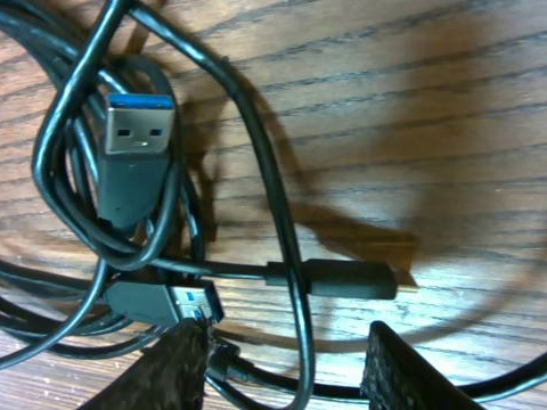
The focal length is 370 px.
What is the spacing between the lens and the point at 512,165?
8.4 centimetres

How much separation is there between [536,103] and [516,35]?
1.5 cm

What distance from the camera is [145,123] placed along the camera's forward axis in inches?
3.08

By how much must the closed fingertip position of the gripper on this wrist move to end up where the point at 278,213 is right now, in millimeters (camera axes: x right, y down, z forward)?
(-3, -32, 6)

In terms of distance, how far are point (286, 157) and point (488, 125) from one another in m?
0.050

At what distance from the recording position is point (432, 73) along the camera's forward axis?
82mm

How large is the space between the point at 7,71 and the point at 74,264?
7.1 cm

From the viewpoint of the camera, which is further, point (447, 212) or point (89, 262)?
point (89, 262)

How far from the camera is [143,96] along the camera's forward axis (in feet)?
0.251

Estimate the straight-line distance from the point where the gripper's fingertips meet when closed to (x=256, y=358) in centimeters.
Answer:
4.8

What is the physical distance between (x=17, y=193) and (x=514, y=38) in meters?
0.162

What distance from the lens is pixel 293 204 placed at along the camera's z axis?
10.6cm

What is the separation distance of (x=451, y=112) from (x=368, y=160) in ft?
0.073

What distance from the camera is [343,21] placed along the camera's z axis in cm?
8.3

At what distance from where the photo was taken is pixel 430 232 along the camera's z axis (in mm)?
97

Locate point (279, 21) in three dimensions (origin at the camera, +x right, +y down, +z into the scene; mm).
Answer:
(2, -44, 88)

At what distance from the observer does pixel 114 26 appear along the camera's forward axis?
0.308 feet

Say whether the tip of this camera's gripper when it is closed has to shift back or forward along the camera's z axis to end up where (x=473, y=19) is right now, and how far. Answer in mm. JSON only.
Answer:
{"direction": "back", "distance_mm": 19}

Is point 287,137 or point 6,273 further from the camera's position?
point 6,273

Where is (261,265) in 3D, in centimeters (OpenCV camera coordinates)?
(-0.3, 1.8, 10.8)

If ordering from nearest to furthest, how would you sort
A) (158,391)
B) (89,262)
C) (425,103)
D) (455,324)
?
(158,391), (425,103), (455,324), (89,262)

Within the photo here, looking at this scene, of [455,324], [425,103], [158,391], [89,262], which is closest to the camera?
[158,391]

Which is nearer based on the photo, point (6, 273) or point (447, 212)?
point (447, 212)

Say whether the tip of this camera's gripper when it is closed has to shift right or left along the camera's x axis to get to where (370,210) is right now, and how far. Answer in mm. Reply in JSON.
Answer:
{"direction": "right", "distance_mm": 22}

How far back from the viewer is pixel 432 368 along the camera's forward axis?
0.220ft

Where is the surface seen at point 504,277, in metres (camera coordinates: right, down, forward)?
(0.061, 0.019, 0.095)
